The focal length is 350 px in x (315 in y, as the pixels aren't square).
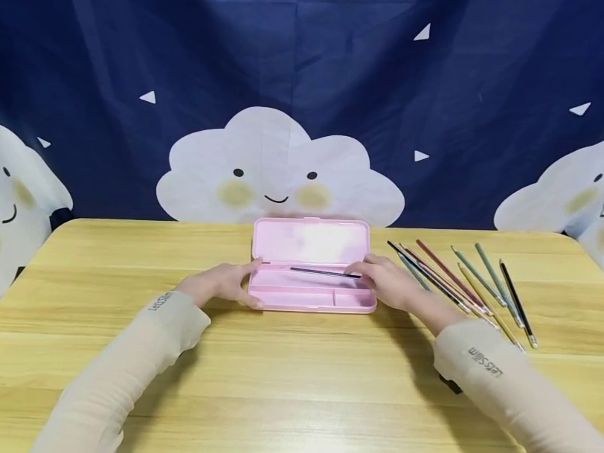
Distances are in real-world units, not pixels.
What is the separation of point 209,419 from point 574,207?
729mm

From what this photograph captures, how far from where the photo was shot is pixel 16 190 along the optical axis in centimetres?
56.8

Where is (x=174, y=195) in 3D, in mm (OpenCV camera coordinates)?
(-238, -64, 638)

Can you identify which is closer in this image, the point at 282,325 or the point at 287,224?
the point at 282,325

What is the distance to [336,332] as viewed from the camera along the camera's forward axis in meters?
0.516

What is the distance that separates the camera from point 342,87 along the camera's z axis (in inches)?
19.41

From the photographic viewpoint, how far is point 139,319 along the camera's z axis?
355 millimetres

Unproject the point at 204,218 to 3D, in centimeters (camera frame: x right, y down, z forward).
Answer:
(-19.1, -1.8, 67.4)

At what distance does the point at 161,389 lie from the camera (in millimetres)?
437

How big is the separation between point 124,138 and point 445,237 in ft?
1.970

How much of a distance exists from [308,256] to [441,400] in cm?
29.1

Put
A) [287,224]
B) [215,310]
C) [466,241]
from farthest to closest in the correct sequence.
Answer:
1. [466,241]
2. [287,224]
3. [215,310]

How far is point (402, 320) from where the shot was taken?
53.8cm

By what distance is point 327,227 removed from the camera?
2.010ft

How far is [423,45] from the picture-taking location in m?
0.465

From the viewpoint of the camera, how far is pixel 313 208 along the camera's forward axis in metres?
0.654

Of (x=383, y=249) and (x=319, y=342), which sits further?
(x=383, y=249)

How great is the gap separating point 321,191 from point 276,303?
0.236 m

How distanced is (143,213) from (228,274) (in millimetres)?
295

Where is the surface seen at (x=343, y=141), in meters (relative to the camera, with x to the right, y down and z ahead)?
(0.065, -0.151, 0.564)

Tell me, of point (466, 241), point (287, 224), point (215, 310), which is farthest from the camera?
point (466, 241)

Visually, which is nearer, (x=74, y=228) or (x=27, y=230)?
(x=27, y=230)

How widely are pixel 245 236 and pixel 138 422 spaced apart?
0.359m
